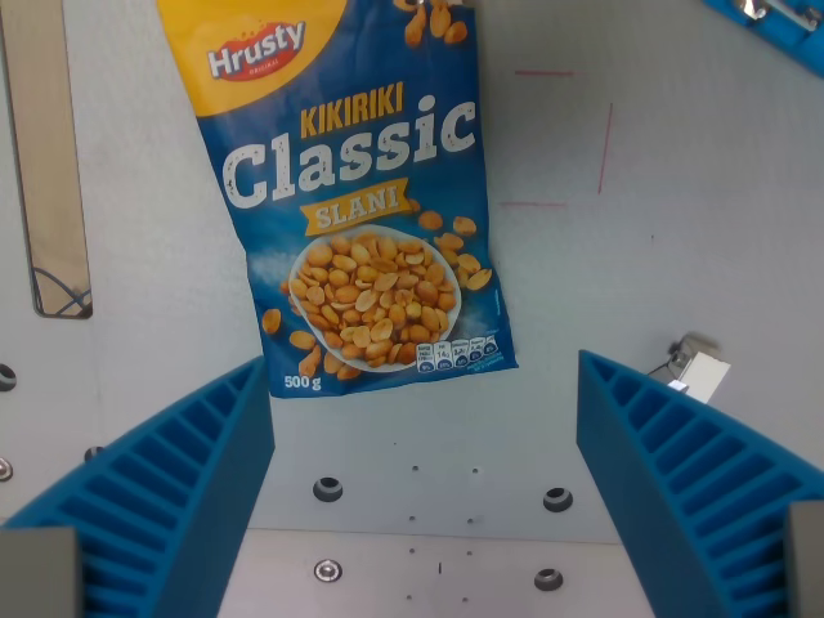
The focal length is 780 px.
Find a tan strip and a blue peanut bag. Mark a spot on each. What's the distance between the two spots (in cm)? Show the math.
Tan strip: at (45, 155), depth: about 40.0 cm
Blue peanut bag: at (367, 193), depth: about 37.4 cm
Offset in the image plane: about 16.6 cm
Depth offset = 40.0 - 37.4 = 2.6 cm
Distance = sqrt(offset in the image plane^2 + depth offset^2) = sqrt(16.6^2 + 2.6^2) = 16.8 cm
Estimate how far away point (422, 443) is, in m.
0.476
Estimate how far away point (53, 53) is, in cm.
38.0
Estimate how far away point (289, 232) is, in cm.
38.5
